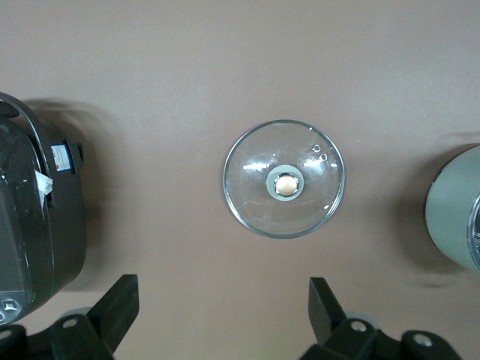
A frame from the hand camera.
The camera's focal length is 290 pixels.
- how much do i slide the jaws over and up or down so they're lined up on the lid located at column 283, row 172
- 3.4 inches to the right and 1.9 inches up
